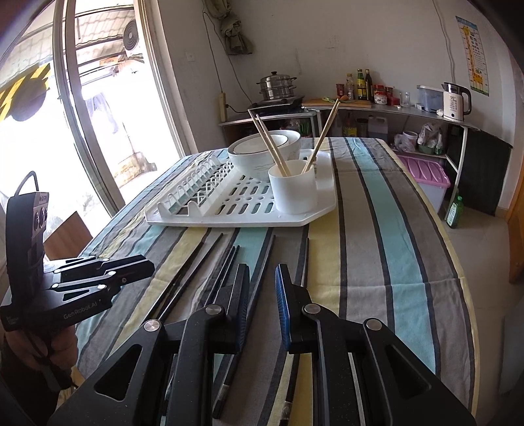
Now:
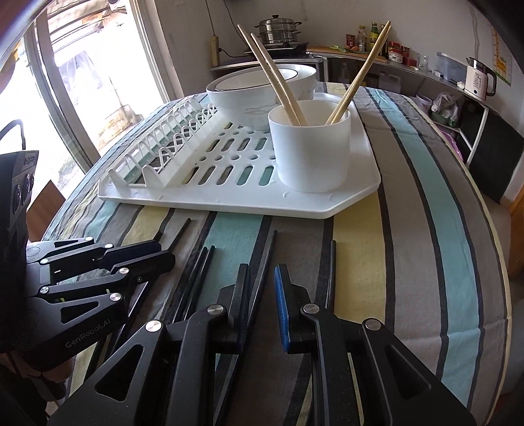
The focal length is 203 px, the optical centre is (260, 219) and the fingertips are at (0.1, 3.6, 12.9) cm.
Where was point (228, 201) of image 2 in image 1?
[246, 221]
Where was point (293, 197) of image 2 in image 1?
[284, 217]
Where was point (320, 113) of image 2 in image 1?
[298, 167]
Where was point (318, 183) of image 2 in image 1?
[298, 209]
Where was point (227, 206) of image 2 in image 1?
[245, 224]
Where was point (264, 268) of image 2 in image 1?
[265, 263]
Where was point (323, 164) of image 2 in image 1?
[300, 197]
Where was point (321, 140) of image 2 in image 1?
[298, 184]
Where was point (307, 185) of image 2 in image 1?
[291, 210]
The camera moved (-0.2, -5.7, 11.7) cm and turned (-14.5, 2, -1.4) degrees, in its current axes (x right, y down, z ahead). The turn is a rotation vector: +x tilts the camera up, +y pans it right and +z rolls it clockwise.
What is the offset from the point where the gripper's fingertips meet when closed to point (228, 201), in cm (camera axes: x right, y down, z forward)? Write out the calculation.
Same point in image 1: (246, 221)
Lens distortion: small
With the camera's turn undone = (246, 221) rotated by (14.5, -2, 1.4) degrees = (239, 168)
Shift in y = 168 - 201 = -33 px
Pixels from centre = 168 - 219 = -51 px
Depth = (focal length * move down - pixels from centre * move ahead) / shift = (203 * (-5.7) - (-51) * 11.7) / (-33) = (-1157.1 - (-596.7)) / (-33) = -560.4 / (-33) = 17.0 cm
Right of the camera = (x - centre x) * depth / focal length = (228 - 260) * 17.0 / 203 = -2.7 cm
Down from the camera = (y - centre y) * depth / focal length = (201 - 219) * 17.0 / 203 = -1.5 cm
Offset = (right, down, depth) - fingertips = (-2.7, -1.5, 17.0) - (0.1, 3.6, 12.9) = (-2.8, -5.1, 4.1) cm
Would closing now pinch that exact spot? no
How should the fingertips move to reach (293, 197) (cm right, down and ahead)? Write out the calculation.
Same point in image 1: (284, 217)
Lens distortion: small
With the camera's turn undone = (284, 217) rotated by (14.5, -2, 1.4) degrees = (278, 165)
Shift in y = 165 - 197 = -32 px
Pixels from centre = 165 - 219 = -54 px
Depth = (focal length * move down - pixels from centre * move ahead) / shift = (203 * (-5.7) - (-54) * 11.7) / (-32) = (-1157.1 - (-631.8)) / (-32) = -525.3 / (-32) = 16.4 cm
Right of the camera = (x - centre x) * depth / focal length = (293 - 260) * 16.4 / 203 = 2.7 cm
Down from the camera = (y - centre y) * depth / focal length = (197 - 219) * 16.4 / 203 = -1.8 cm
Offset = (right, down, depth) - fingertips = (2.7, -1.8, 16.4) - (0.1, 3.6, 12.9) = (2.6, -5.4, 3.5) cm
Would closing now pinch that exact spot? no
